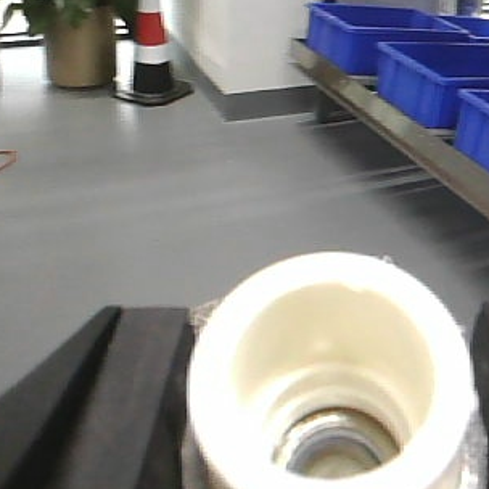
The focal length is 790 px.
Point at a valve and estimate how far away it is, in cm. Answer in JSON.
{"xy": [309, 298], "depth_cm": 11.7}
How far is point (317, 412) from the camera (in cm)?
11.7
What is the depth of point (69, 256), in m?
2.078
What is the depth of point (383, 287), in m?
0.116
